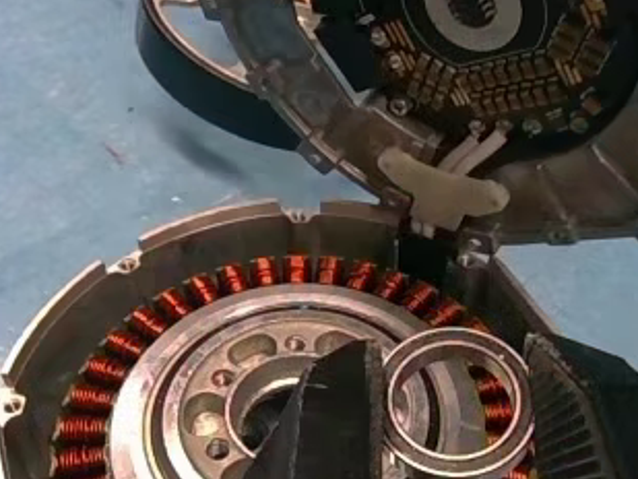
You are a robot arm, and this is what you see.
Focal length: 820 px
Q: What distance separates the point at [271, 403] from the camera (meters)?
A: roughly 0.145 meters
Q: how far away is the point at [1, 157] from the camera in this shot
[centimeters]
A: roughly 24.3 centimeters
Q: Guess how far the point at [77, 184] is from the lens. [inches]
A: roughly 9.2 inches
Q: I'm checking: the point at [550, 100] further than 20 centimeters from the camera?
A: no
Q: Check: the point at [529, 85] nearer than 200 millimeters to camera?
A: yes
